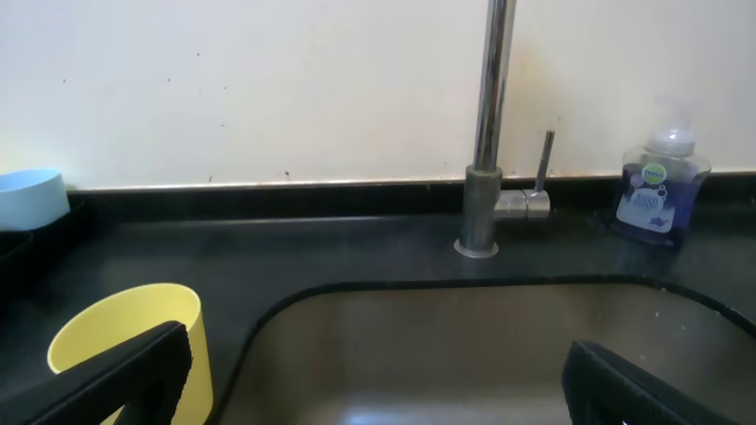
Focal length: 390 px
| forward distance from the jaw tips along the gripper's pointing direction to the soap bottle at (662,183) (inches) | 10.5 |
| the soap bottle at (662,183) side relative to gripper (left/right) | right |
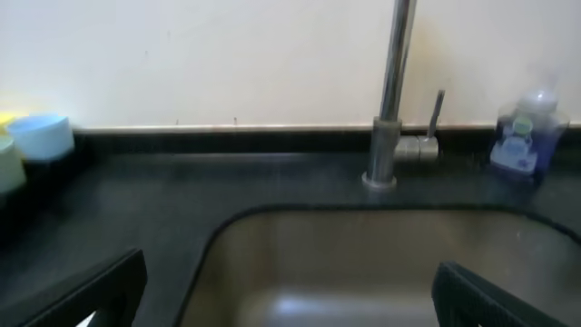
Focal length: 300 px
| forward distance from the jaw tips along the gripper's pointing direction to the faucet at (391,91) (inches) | 10.4 |
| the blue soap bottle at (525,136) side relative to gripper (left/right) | right |
